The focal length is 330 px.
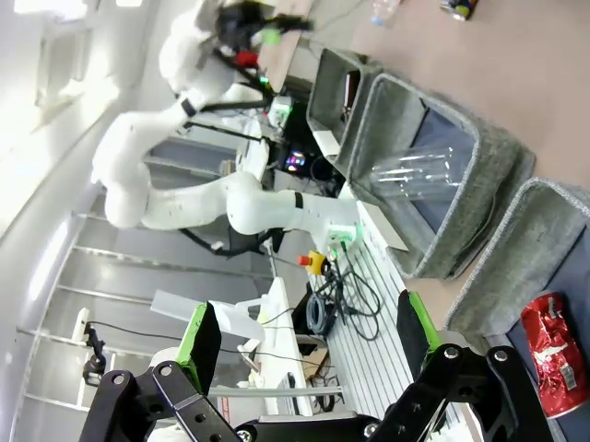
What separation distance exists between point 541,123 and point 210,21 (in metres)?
0.548

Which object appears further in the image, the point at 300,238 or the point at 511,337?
the point at 300,238

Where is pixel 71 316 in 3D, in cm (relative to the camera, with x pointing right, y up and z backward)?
(-218.9, -86.1, -269.9)

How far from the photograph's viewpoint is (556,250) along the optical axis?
0.283 m

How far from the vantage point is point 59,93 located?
2.375 m

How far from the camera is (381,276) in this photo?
2.812 ft

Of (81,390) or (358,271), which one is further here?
(81,390)

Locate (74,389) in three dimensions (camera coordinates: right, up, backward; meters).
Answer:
(-1.987, -1.446, -2.308)

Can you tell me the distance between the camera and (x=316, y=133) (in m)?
0.828

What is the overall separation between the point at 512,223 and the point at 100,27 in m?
4.070

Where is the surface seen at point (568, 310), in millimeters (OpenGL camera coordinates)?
(295, -89, -270)

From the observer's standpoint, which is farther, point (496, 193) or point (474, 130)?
point (496, 193)

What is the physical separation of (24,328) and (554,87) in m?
3.673

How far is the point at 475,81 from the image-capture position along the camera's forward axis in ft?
1.470

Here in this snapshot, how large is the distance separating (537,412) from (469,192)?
0.323 meters

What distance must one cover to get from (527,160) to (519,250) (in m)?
0.126

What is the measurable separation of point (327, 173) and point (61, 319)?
2.877 metres

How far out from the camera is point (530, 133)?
0.349 meters

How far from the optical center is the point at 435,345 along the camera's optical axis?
10.2 centimetres

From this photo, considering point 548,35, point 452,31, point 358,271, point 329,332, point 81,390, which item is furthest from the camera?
point 81,390

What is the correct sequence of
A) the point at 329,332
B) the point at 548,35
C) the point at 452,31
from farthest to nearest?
the point at 329,332
the point at 452,31
the point at 548,35

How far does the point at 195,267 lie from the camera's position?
12.575ft

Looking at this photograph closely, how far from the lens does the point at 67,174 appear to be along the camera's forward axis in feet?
10.020
